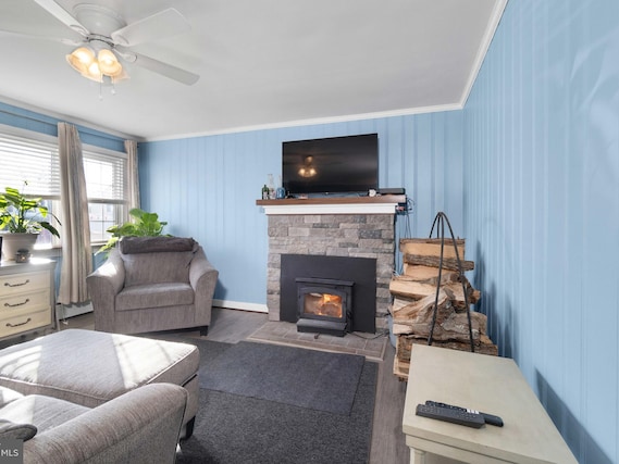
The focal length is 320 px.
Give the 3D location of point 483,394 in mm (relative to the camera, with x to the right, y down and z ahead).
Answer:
(522, 492, 977)

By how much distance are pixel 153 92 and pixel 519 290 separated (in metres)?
3.18

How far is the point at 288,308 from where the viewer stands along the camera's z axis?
3.59 metres

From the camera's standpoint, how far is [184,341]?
2.90 metres

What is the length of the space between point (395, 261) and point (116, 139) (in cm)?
400

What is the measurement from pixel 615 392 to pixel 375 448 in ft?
3.79

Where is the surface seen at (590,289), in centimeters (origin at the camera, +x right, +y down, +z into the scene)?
(74, 15, 88)

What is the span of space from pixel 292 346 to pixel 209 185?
7.96 ft

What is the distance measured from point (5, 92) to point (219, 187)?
2.22 meters

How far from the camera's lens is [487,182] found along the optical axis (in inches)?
83.2

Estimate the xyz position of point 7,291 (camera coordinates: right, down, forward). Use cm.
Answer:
(-267, 53, 266)

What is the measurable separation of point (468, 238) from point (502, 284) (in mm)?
1222

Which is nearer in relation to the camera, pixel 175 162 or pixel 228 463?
pixel 228 463

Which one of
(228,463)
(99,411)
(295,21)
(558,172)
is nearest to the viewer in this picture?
(99,411)

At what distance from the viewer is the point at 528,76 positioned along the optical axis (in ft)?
4.45

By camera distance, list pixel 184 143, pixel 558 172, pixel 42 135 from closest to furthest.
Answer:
pixel 558 172 → pixel 42 135 → pixel 184 143

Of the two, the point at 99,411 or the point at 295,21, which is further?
the point at 295,21

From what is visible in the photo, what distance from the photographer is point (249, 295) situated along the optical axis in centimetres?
402

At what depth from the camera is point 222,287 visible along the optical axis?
4135 millimetres

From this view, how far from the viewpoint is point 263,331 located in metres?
3.24

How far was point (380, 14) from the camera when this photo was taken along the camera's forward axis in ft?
6.11

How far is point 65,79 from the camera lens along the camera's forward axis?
2.58 meters

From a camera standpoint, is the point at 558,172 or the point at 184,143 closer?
the point at 558,172
